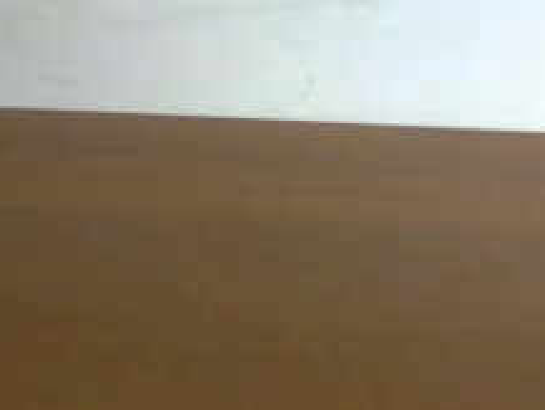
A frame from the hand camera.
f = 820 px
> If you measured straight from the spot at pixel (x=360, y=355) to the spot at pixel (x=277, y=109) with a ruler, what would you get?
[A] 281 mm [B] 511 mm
A
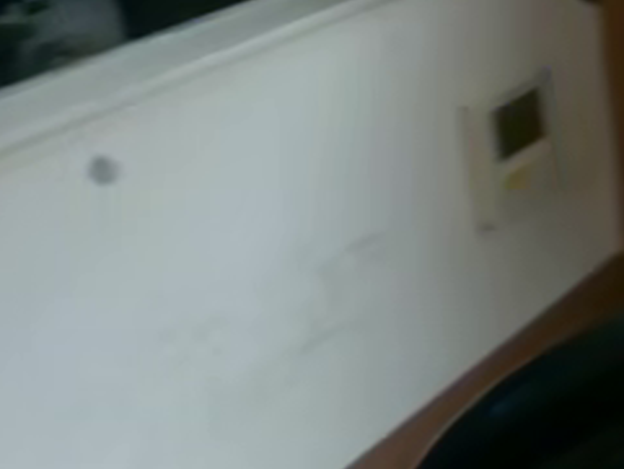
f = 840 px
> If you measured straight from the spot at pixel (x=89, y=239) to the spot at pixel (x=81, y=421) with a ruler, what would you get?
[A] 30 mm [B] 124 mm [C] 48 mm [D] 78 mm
B
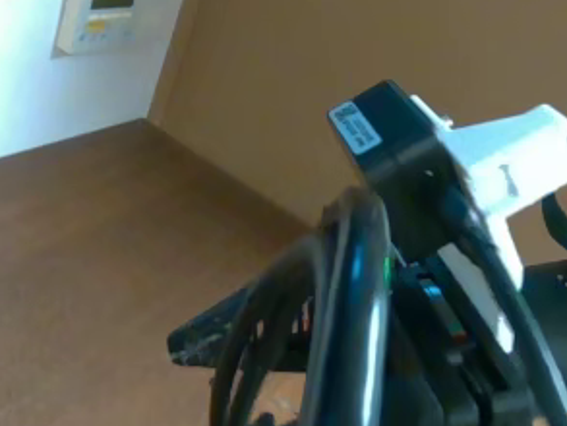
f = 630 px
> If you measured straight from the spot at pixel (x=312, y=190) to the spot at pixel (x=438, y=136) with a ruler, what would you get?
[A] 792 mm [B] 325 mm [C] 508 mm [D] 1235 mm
A
